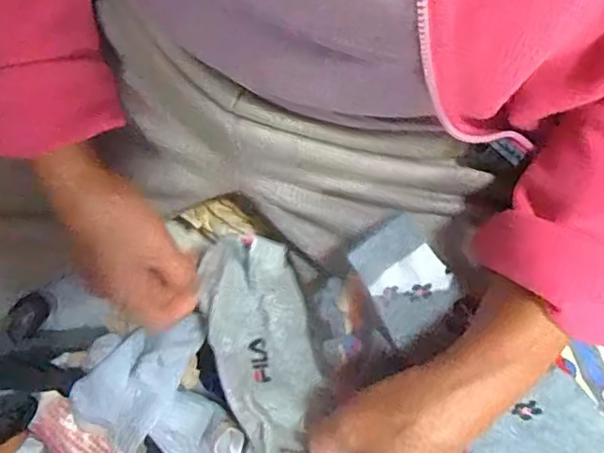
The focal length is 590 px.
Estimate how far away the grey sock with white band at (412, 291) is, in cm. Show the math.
Endpoints: (387, 221), (441, 341)
Actual size ≈ 8.4 cm
Apparent size = √((441 − 387)² + (341 − 221)²) = 132 px
Depth = focal length × actual size / apparent size = 590 × 8.4 / 132 = 37.5 cm
